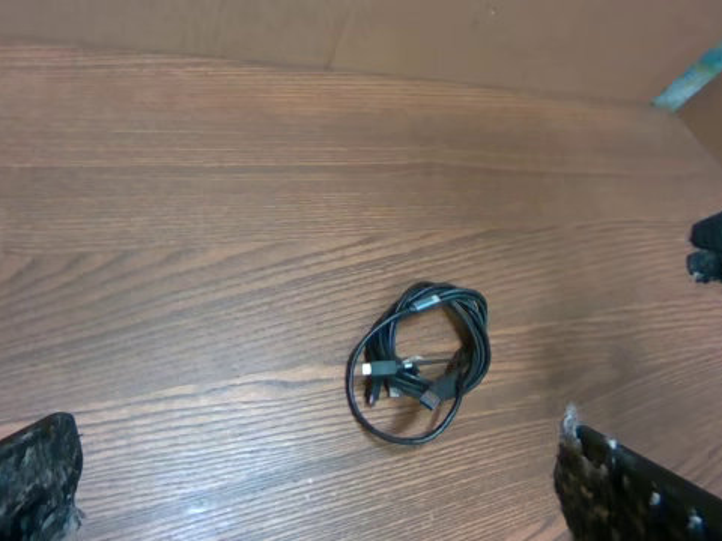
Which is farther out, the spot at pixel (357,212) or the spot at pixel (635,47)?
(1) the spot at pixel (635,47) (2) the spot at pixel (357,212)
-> 1
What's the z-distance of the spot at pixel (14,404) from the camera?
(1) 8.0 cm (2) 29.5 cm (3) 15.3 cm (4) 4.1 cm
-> 2
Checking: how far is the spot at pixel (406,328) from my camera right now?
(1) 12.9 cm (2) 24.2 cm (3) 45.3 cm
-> 3
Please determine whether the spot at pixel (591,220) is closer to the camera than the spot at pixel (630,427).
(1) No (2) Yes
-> 1
